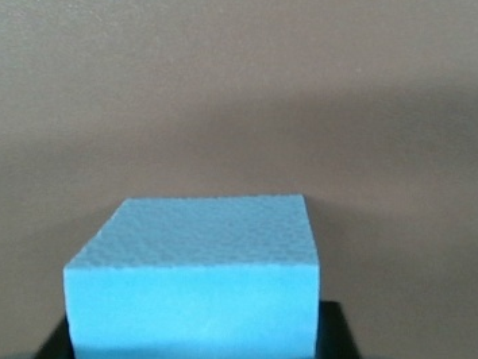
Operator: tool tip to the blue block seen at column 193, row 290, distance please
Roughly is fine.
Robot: 2 inches
